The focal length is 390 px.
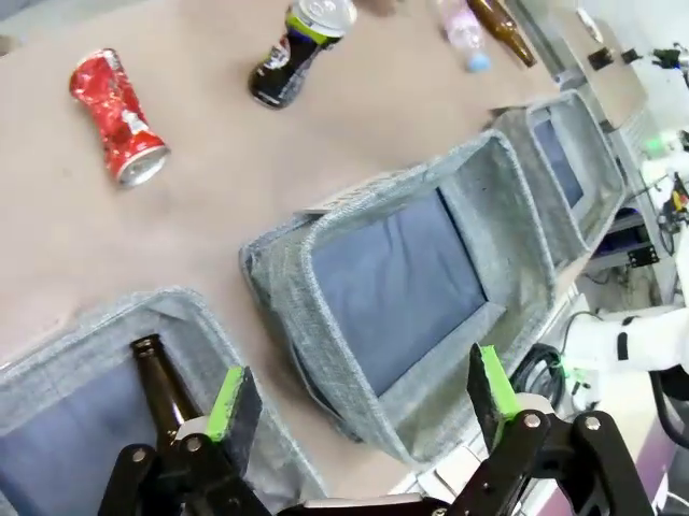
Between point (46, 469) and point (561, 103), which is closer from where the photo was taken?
point (46, 469)

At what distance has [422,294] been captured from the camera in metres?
0.421

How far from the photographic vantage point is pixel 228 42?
0.364 meters

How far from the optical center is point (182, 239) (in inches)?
12.39

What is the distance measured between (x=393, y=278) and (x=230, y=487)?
0.331 metres

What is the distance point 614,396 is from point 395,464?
2.384 ft

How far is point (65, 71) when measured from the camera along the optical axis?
27.5cm

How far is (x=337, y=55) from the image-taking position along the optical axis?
1.408 feet

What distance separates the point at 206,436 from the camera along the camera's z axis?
0.107 meters

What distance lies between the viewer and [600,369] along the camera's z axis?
651 millimetres

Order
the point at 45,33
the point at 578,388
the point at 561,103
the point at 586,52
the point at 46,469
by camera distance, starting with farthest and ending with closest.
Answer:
the point at 586,52
the point at 578,388
the point at 561,103
the point at 45,33
the point at 46,469

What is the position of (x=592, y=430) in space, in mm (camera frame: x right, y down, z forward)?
(69, 46, 87)

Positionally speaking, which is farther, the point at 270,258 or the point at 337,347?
the point at 270,258

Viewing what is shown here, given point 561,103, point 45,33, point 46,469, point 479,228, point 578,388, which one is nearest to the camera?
point 46,469

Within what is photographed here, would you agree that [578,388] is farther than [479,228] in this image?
Yes

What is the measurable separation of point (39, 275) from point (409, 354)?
0.360 metres

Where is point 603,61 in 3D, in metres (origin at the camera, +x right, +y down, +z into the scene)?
(1.100, -0.863, 1.247)

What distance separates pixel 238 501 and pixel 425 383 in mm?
336

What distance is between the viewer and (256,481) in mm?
297

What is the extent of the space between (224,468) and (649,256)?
1.908 meters

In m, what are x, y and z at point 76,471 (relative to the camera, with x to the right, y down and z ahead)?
(-0.216, 0.167, 0.229)

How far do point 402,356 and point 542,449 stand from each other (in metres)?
0.306

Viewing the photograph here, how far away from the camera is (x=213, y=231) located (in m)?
0.329
